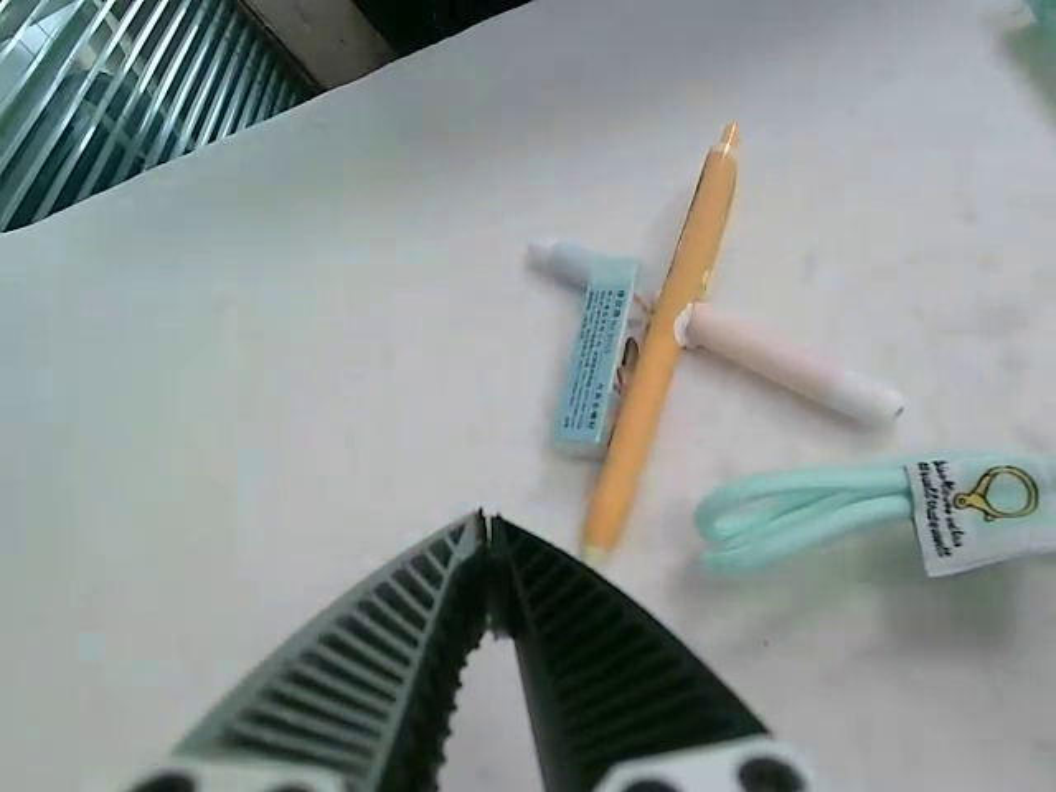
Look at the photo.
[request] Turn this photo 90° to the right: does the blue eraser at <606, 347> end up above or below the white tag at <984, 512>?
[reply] above
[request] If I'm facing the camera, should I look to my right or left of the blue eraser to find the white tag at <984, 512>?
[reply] left
